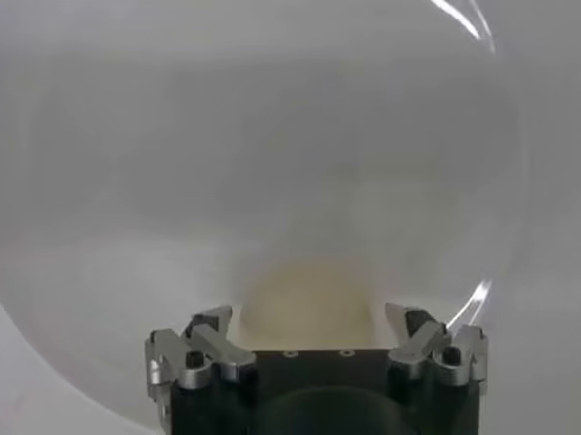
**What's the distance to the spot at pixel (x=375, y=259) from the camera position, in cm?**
23.6 cm

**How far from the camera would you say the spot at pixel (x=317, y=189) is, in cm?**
22.8 cm

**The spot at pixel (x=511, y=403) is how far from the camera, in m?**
0.226 m

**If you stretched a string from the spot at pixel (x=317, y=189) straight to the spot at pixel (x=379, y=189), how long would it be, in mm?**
36 mm

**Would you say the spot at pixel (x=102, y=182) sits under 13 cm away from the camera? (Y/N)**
N

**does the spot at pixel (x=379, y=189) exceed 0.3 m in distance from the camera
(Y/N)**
N

